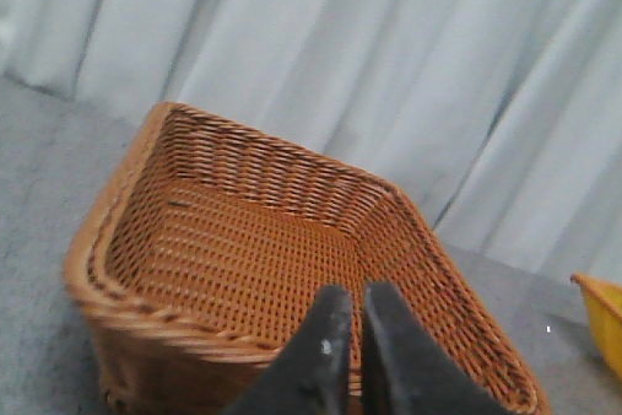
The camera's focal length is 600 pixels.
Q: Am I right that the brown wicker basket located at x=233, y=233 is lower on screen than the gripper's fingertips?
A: no
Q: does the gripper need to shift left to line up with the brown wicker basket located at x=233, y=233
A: yes
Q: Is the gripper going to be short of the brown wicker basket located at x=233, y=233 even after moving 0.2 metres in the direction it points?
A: yes
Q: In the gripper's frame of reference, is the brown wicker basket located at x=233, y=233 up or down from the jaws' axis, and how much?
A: 0.128 metres down
